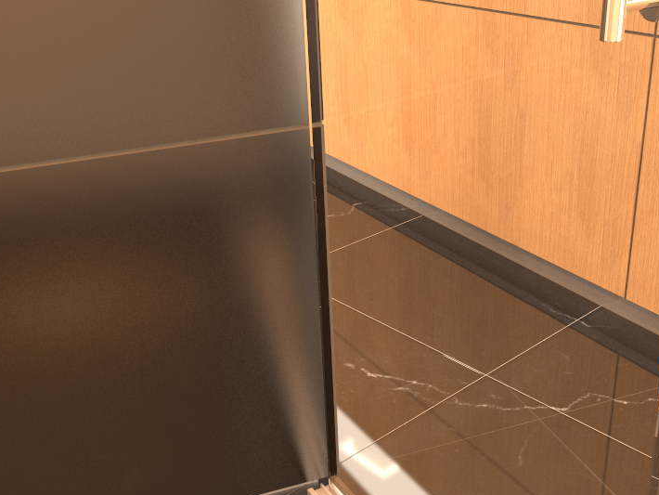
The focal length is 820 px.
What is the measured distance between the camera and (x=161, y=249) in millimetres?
1637

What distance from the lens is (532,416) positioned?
124cm

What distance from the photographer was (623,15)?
0.84 meters

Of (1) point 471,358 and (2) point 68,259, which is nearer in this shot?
(1) point 471,358

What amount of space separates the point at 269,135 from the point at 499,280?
23.9 inches

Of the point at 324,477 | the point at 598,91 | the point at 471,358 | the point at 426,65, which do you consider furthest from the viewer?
the point at 324,477

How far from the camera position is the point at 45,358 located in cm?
164

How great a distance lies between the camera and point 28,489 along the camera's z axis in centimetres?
174

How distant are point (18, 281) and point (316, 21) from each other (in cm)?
75

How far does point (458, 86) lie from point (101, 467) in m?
1.14

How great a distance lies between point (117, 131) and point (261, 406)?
709 millimetres

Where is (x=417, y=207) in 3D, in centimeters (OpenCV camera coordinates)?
(15, -7, 137)

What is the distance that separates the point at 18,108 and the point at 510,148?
86cm

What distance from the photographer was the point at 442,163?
128 centimetres

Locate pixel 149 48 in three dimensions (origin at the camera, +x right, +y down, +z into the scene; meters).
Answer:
(-0.33, -0.36, 1.48)

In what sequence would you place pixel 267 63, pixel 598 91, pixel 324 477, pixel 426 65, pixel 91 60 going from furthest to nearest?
pixel 324 477
pixel 267 63
pixel 91 60
pixel 426 65
pixel 598 91

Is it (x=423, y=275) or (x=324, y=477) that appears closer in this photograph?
(x=423, y=275)

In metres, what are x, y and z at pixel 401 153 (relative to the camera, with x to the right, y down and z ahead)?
(0.12, -0.16, 1.37)

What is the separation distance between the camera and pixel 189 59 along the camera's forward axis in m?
1.51

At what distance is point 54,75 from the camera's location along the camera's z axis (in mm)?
1445

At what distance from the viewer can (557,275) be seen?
3.66 feet

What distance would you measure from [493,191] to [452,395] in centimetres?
41

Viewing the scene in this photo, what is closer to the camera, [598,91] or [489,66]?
[598,91]
